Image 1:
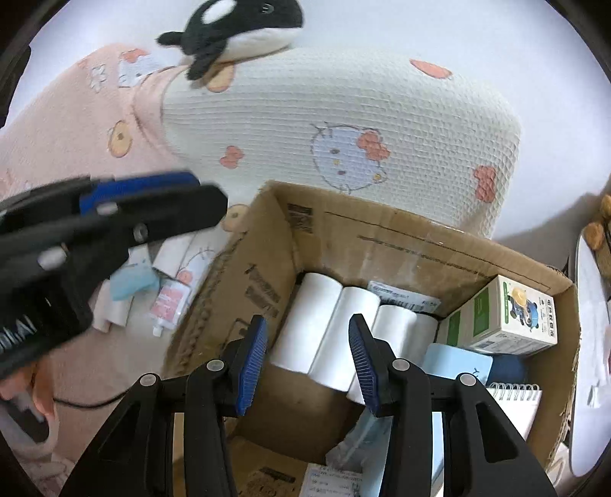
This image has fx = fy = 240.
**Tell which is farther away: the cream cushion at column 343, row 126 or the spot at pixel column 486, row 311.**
the cream cushion at column 343, row 126

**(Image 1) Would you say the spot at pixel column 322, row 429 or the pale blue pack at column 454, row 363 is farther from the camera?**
the spot at pixel column 322, row 429

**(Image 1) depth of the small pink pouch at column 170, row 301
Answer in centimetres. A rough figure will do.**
approximately 30 centimeters

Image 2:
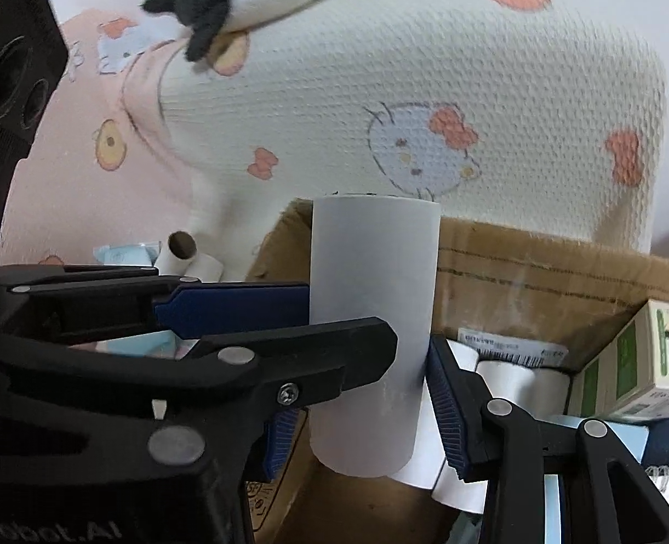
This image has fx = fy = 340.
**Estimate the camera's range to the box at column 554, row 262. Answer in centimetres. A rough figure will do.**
approximately 14 centimeters

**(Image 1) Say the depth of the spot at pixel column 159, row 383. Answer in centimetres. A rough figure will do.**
approximately 6 centimeters

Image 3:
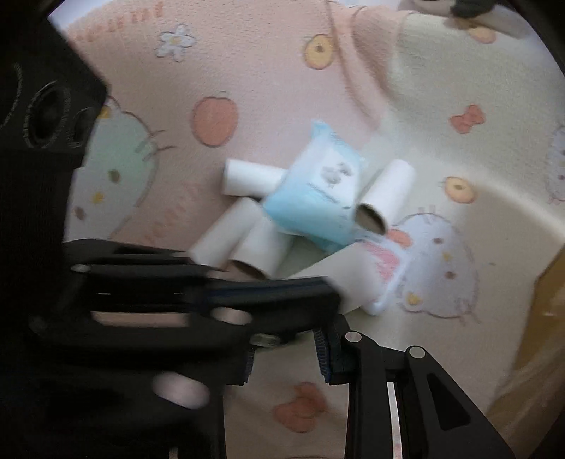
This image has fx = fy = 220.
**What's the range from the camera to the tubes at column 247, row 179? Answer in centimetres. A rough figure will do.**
approximately 25 centimeters

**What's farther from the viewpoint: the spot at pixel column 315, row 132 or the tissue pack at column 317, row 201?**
the spot at pixel column 315, row 132

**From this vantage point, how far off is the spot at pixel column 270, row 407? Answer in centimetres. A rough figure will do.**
approximately 14 centimeters

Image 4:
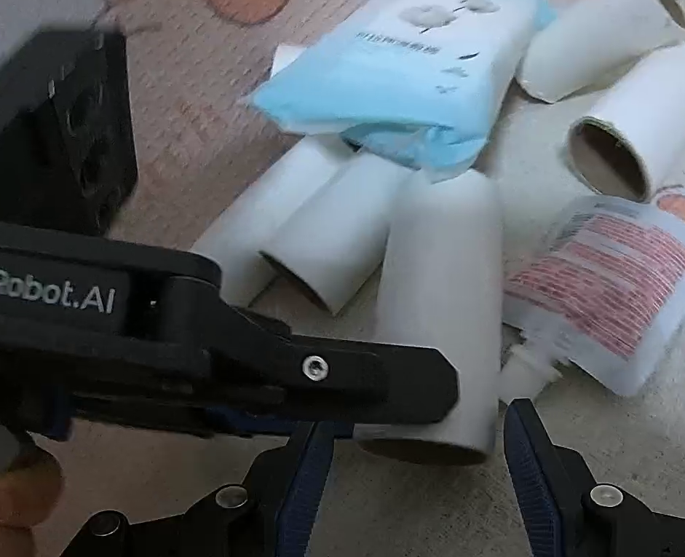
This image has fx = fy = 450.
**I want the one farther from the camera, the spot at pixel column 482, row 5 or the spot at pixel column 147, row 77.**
the spot at pixel column 147, row 77

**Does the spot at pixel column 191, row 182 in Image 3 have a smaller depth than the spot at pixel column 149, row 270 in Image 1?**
yes

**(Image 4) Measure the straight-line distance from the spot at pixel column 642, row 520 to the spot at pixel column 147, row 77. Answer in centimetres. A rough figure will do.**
approximately 36 centimeters

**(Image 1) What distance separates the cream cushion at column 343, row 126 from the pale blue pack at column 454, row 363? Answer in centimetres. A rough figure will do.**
approximately 30 centimeters

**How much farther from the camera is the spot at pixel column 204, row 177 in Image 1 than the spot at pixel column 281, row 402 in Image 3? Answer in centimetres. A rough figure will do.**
21 centimeters

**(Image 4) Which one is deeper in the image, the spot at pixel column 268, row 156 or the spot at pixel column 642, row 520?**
the spot at pixel column 268, row 156

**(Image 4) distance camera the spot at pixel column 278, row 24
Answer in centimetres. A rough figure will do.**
approximately 24 centimeters

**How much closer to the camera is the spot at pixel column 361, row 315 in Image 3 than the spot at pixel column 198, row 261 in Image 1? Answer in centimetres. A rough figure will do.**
18 centimeters

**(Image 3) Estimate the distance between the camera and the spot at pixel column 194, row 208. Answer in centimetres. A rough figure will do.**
approximately 24 centimeters

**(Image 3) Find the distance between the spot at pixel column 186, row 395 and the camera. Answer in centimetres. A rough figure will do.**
approximately 4 centimeters

